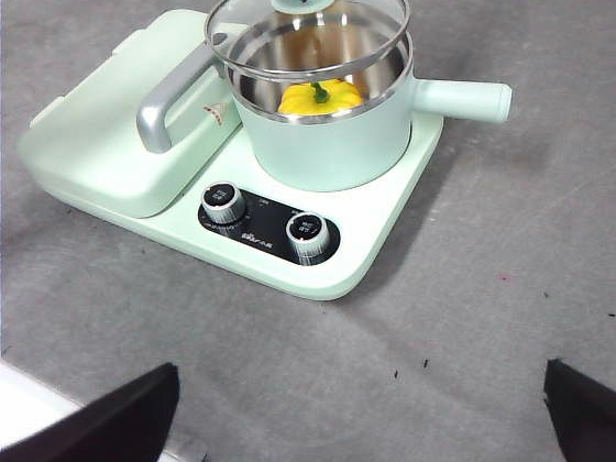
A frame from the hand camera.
The steamer near <325, 129> lies roughly 29.4 centimetres from the fingertips.
Measured from the fingertips, the pumpkin near <320, 98> is 32.6 centimetres away.
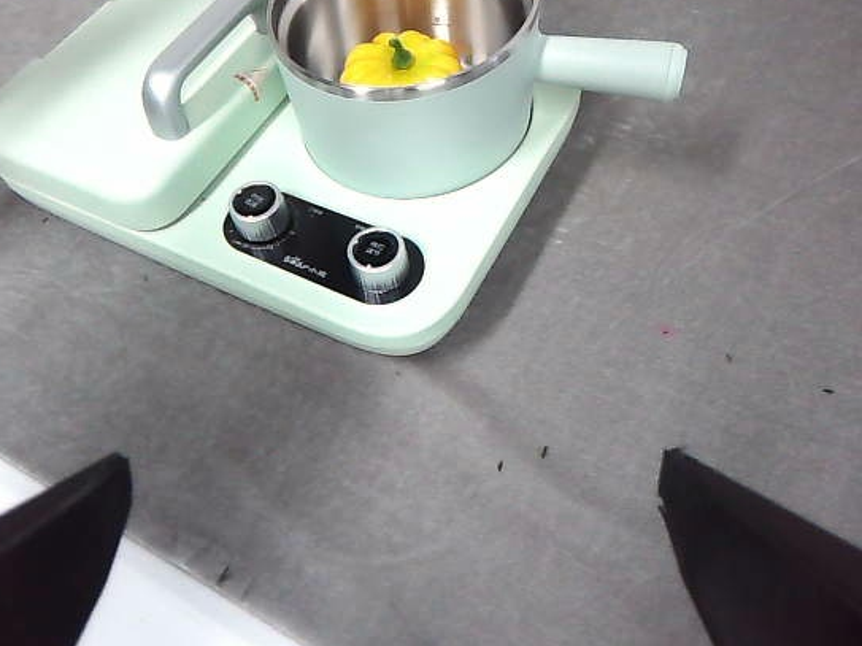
The yellow ribbed pumpkin near <400, 57> lies roughly 35.8 centimetres from the fingertips.
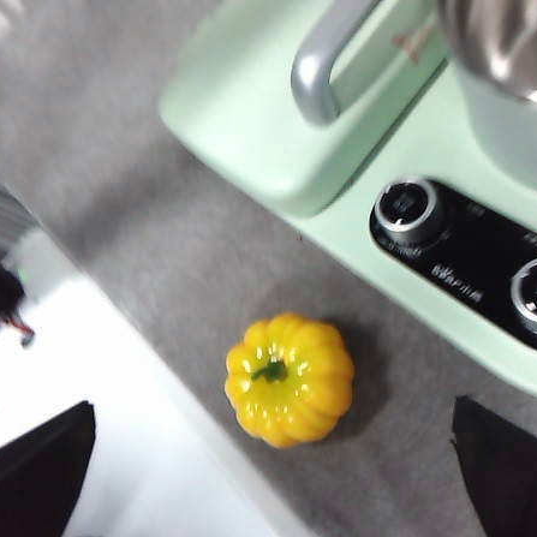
The glossy yellow-orange ribbed pumpkin near <290, 380> lies roughly 19.7 centimetres from the fingertips.
